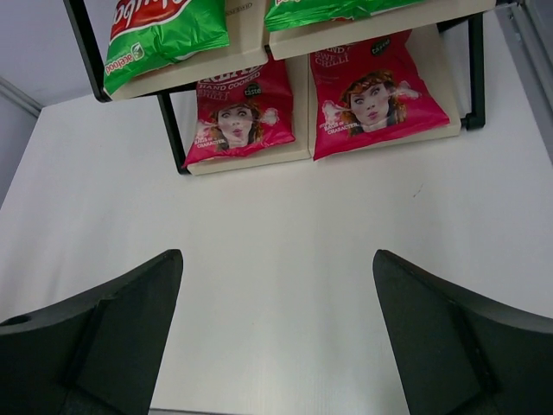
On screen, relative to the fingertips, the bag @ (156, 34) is higher.
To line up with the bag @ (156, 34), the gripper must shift left.
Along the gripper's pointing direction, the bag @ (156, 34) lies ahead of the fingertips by 12.3 in.
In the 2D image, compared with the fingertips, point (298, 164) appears higher.
